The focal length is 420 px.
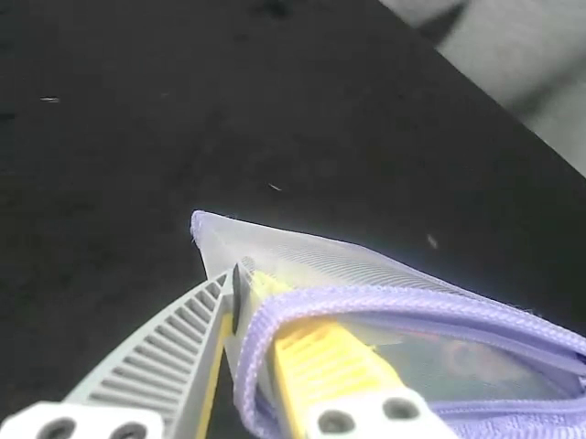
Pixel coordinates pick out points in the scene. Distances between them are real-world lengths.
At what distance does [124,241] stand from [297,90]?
207 mm

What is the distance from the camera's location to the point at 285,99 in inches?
15.01

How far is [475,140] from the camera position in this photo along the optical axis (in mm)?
396

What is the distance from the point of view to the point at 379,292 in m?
0.11

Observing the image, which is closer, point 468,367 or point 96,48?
point 468,367

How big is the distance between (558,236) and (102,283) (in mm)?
373

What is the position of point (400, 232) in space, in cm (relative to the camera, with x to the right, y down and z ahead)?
(9.6, 1.5, 33.8)

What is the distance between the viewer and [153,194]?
1.038 ft

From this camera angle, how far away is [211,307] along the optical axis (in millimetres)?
112

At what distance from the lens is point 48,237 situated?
29.5 cm

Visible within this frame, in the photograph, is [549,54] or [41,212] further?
[549,54]

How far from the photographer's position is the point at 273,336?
9.8cm

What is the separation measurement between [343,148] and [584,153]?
311mm

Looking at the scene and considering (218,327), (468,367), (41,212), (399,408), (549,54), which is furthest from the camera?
(549,54)

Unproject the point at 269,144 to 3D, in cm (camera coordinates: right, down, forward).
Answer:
(-1.1, -6.0, 35.6)

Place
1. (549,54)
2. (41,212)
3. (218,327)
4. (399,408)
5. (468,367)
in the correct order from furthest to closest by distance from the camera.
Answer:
(549,54)
(41,212)
(468,367)
(218,327)
(399,408)

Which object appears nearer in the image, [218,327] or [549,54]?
[218,327]

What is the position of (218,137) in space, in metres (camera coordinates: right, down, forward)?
(-0.054, -0.065, 0.352)

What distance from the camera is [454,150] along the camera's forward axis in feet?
1.26

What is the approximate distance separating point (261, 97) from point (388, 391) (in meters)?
0.34

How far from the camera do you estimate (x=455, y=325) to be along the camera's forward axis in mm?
120

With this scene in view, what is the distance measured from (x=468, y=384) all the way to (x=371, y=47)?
36.9cm

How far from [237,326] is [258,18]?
1.236 feet
